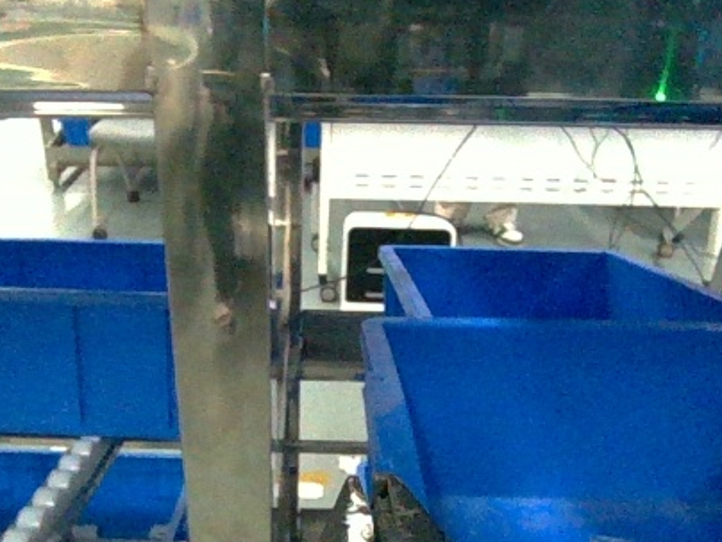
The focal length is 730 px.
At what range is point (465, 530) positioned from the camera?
2.013ft

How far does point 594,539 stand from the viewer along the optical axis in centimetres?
56.2

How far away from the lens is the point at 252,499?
0.30 meters

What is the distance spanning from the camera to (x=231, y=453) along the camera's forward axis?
0.29 m

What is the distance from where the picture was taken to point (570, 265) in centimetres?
110.8

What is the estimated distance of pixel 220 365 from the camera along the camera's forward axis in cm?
27.2

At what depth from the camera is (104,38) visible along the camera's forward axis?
222 millimetres

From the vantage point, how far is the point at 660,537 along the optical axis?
61.7cm

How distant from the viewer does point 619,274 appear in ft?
3.49

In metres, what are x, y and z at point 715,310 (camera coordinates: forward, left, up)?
(0.817, -0.387, -0.045)
